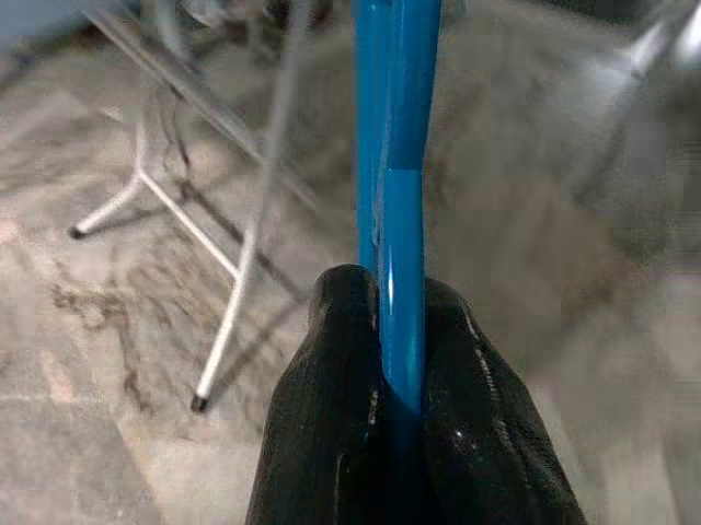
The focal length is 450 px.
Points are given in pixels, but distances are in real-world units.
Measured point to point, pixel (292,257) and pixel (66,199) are 61.8 cm apart.
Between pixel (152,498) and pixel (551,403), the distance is 72.1 cm.
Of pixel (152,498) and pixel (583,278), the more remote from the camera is pixel (583,278).
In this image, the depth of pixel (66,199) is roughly 111.0 cm.
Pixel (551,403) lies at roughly 82.3 cm from the camera.
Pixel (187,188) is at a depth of 111.4 cm.
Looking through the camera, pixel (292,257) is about 99.3 cm away.
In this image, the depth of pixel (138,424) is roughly 79.7 cm.
